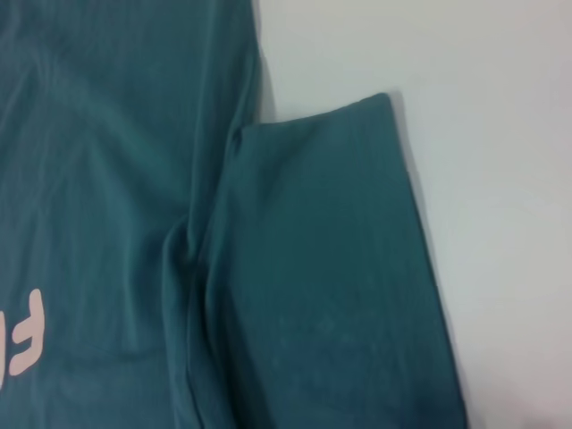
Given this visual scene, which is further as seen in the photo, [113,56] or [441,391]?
[113,56]

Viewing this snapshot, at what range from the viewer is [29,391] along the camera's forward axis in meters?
0.320

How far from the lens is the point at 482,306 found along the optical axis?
211mm

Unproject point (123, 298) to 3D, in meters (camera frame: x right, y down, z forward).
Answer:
(-0.093, 0.046, 0.302)

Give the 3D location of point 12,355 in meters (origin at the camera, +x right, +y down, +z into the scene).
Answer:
(-0.172, 0.086, 0.338)

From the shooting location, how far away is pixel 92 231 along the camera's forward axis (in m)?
0.333

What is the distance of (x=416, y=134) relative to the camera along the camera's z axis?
245mm

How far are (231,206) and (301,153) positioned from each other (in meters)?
0.045

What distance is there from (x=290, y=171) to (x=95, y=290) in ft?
0.454

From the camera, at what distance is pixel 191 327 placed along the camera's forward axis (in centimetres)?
27.1

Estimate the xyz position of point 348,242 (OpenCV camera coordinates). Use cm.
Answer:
(2.6, 1.2, 24.5)

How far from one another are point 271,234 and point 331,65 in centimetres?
9.3

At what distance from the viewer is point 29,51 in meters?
0.434

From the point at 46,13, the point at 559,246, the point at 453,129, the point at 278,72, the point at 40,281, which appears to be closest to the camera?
the point at 559,246

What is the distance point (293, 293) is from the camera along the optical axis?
0.251 m

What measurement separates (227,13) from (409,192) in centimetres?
16.8

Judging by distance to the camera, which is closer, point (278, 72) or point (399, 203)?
point (399, 203)

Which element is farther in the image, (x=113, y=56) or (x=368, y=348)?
(x=113, y=56)

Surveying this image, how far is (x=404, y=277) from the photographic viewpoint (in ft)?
0.748

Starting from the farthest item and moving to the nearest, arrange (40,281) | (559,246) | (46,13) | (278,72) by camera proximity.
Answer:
(46,13), (40,281), (278,72), (559,246)

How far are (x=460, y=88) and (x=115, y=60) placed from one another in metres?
0.239

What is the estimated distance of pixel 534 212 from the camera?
0.211m

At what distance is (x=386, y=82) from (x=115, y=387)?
0.683 ft
